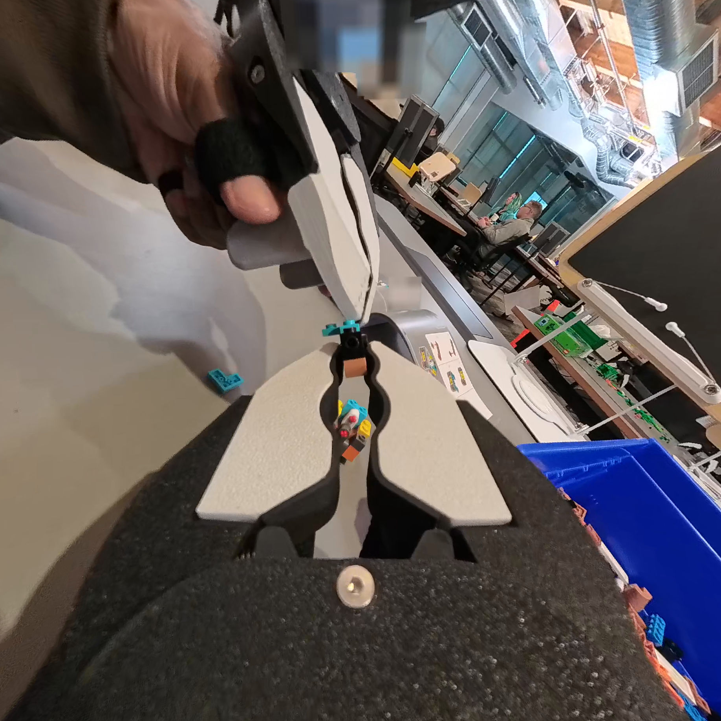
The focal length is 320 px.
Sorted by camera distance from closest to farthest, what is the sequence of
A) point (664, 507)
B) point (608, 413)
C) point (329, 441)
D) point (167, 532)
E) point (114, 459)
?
1. point (167, 532)
2. point (329, 441)
3. point (114, 459)
4. point (664, 507)
5. point (608, 413)

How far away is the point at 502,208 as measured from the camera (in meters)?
4.471

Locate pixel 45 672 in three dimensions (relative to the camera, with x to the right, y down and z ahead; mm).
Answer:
(-44, 44, 43)

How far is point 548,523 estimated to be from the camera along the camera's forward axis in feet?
0.210

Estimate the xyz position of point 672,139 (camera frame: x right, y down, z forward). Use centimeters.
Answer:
(357.7, -253.6, 373.8)

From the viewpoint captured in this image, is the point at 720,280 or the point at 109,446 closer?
the point at 109,446

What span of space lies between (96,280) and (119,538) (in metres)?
0.200

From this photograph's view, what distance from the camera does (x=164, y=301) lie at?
8.47 inches

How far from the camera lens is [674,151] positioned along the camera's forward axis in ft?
12.871

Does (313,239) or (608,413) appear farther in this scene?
(608,413)

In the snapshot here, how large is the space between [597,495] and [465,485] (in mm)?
359

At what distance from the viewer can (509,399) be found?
0.435 m

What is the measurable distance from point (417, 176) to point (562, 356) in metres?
1.881

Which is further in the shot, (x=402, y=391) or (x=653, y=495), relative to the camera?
(x=653, y=495)

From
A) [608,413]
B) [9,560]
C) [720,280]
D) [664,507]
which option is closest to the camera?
[9,560]

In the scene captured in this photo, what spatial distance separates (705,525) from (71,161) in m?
0.616

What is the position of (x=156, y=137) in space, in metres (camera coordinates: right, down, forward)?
(-0.100, -0.109, 0.155)

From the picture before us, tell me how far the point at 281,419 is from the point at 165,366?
135mm

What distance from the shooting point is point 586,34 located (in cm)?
467.6

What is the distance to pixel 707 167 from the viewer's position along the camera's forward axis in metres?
0.434

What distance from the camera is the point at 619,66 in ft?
14.296

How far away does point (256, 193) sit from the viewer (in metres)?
0.124

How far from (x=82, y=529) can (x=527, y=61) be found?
7.433m
